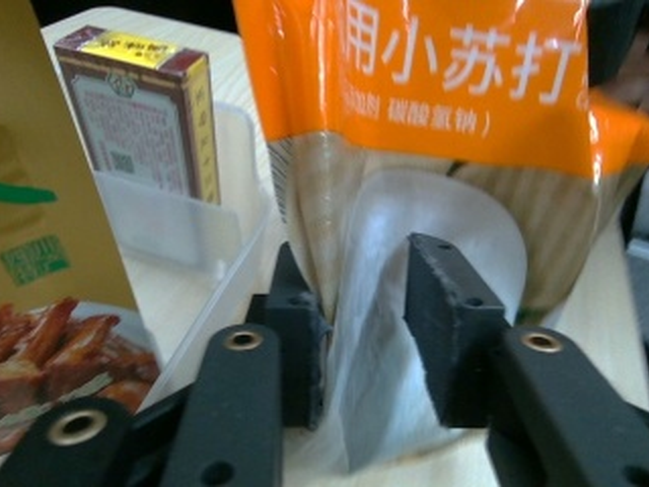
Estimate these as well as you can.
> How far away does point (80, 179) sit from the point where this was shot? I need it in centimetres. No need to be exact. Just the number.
13
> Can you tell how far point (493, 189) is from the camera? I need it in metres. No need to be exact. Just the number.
0.12
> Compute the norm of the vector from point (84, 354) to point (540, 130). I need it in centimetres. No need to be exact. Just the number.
17
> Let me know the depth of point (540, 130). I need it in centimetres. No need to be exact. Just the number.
13
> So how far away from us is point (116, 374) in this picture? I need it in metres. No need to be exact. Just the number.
0.18
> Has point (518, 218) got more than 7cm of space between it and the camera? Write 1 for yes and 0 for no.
1
